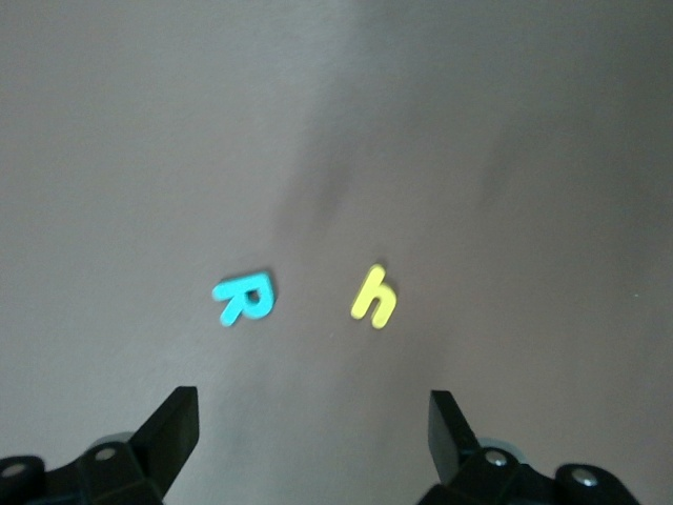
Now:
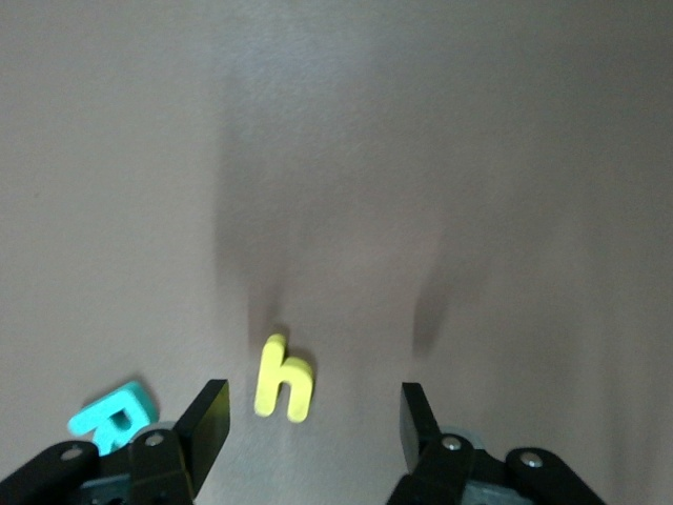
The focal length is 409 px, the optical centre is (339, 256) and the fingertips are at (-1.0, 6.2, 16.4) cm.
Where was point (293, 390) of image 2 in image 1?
[381, 305]
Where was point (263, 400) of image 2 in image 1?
[359, 306]
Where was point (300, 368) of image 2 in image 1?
[390, 291]
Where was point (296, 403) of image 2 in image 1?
[380, 314]
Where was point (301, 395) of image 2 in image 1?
[386, 309]
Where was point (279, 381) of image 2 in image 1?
[374, 296]
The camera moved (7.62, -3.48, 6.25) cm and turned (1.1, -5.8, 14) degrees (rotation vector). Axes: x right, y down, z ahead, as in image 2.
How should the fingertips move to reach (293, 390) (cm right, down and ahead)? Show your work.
Match in image 1: (381, 305)
Lens distortion: small
Without the rotation = (381, 305) rotated by (-1.1, 5.8, -14) degrees = (435, 297)
Shift in x = 435 - 293 = 142 px
Pixels from centre = 435 - 339 = 96 px
Depth = (focal length * move right - pixels from centre * move ahead) / shift = (409 * 7.62 - 96 * 6.25) / 142 = (3116.58 - 600) / 142 = 2516.58 / 142 = 17.7 cm
Right of the camera = (x - centre x) * depth / focal length = (293 - 339) * 17.7 / 409 = -2.0 cm
Down from the camera = (y - centre y) * depth / focal length = (390 - 256) * 17.7 / 409 = 5.8 cm
From the fingertips = (right, down, depth) - fingertips = (-2.0, 5.8, 17.7) - (-1.0, 6.2, 16.4) = (-1.0, -0.4, 1.3) cm
Is that point where the fingertips would close? maybe
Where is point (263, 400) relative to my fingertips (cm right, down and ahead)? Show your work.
Match in image 1: (359, 306)
Lens distortion: small
Without the rotation = (359, 306) rotated by (-1.1, 5.8, -14) degrees = (413, 303)
Shift in x = 413 - 263 = 150 px
Pixels from centre = 413 - 339 = 74 px
Depth = (focal length * move right - pixels from centre * move ahead) / shift = (409 * 7.62 - 74 * 6.25) / 150 = (3116.58 - 462.5) / 150 = 2654.08 / 150 = 17.7 cm
Right of the camera = (x - centre x) * depth / focal length = (263 - 339) * 17.7 / 409 = -3.3 cm
Down from the camera = (y - centre y) * depth / focal length = (400 - 256) * 17.7 / 409 = 6.2 cm
From the fingertips = (right, down, depth) - fingertips = (-3.3, 6.2, 17.7) - (-1.0, 6.2, 16.4) = (-2.3, 0.0, 1.3) cm
Is that point where the fingertips would close? maybe
